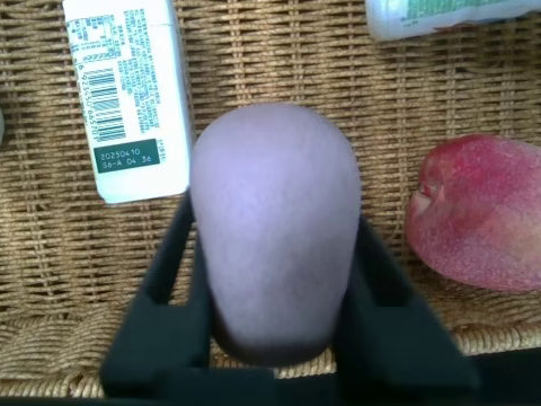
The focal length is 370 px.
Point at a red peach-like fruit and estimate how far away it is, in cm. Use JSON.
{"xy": [500, 214], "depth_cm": 14.0}
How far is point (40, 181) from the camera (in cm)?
19.0
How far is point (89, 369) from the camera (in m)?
0.14
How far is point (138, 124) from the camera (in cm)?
14.5
